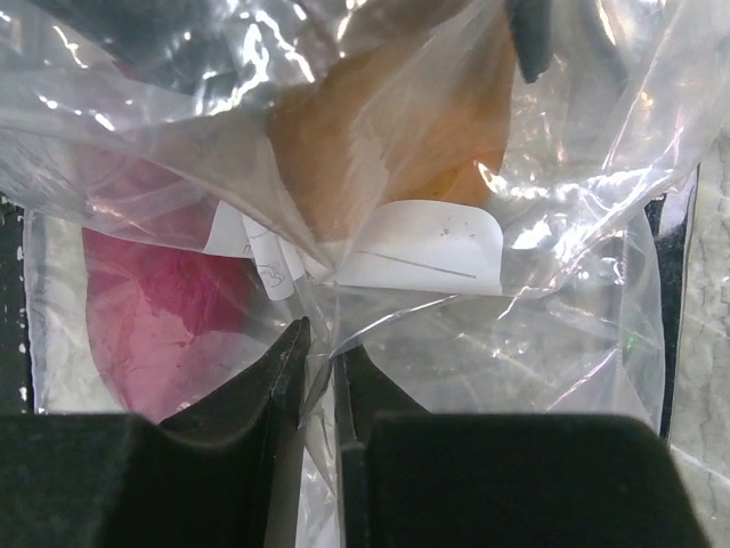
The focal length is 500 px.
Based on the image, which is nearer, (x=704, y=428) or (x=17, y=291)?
(x=704, y=428)

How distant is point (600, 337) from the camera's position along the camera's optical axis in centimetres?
16.2

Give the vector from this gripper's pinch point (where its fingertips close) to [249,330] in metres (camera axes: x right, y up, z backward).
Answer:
(-0.027, -0.002, -0.023)

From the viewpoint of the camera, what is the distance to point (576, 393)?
0.165 metres

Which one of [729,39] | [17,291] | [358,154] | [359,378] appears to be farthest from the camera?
[17,291]

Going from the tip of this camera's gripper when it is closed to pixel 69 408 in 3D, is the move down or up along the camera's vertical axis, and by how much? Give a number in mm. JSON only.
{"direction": "down", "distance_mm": 39}

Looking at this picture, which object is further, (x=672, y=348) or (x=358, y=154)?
(x=672, y=348)

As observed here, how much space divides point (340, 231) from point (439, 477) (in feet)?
0.335

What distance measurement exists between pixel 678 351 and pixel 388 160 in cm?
11.1

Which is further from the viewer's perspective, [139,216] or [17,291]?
[17,291]

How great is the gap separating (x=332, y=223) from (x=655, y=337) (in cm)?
11.0

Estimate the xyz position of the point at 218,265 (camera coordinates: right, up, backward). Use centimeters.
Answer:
(-4.8, 0.3, -15.9)

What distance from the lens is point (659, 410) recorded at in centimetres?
16.3

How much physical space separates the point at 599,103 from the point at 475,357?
87mm

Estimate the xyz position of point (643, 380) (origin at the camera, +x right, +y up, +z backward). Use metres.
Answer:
(0.089, -0.034, -0.162)

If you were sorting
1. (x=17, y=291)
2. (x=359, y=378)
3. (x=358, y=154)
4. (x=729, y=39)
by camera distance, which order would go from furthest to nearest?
(x=17, y=291) > (x=729, y=39) > (x=358, y=154) > (x=359, y=378)

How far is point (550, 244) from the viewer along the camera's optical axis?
0.506 ft

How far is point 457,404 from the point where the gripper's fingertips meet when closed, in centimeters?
5.7

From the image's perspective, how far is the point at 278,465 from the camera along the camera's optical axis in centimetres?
7.2

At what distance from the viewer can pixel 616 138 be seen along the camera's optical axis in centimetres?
15.0

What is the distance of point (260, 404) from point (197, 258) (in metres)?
0.086

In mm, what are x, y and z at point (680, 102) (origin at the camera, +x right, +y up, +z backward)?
(91, 50, -146)

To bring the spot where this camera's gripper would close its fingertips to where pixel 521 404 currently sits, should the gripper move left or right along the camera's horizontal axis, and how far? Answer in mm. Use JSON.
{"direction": "right", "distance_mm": 66}

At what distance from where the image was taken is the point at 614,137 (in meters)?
0.150

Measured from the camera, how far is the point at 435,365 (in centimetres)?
17.1

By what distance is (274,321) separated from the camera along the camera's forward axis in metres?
0.174

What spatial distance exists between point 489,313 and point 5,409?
0.209 meters
